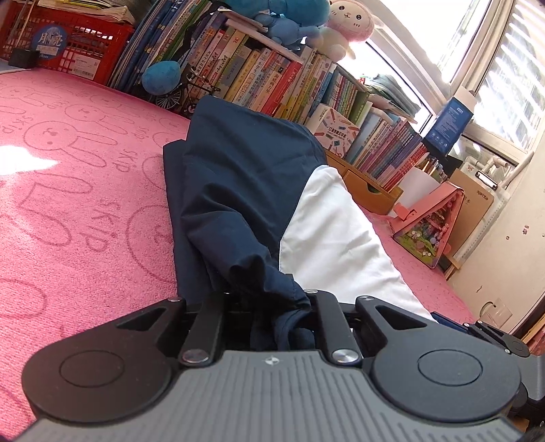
Looking at this photo, what's the depth of the spot at [333, 44] in meters? No need to be exact. 0.52 metres
Length of the straight line joining the spot at [273, 145] and the spot at [134, 219] in meters? No need to be exact. 0.13 metres
Which lies at a shorter distance from the camera: the spot at [105, 273] or the spot at [352, 135]? the spot at [105, 273]
What is the distance between the camera and the spot at [134, 219] in meters? No need to be exact. 0.16 metres
The spot at [273, 145] and the spot at [229, 8]: which is further from the camera? the spot at [229, 8]
Guess how far the spot at [334, 144] is from the lens. Measure in meters. No need to be exact. 0.61 metres
